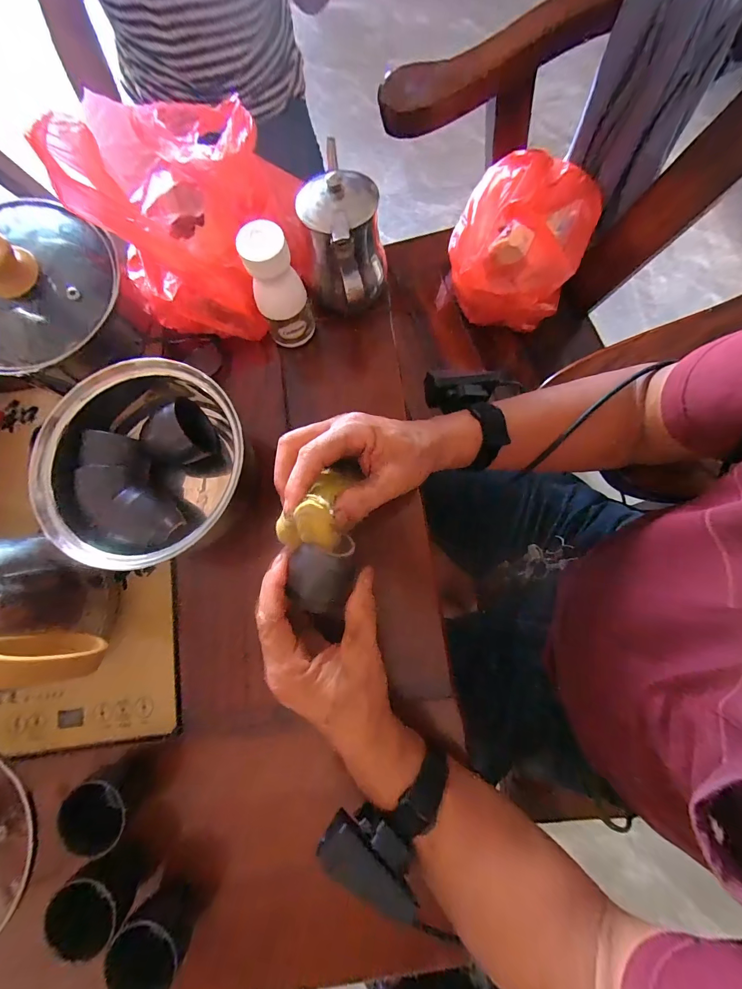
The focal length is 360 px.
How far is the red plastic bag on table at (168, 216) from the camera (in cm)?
34.5
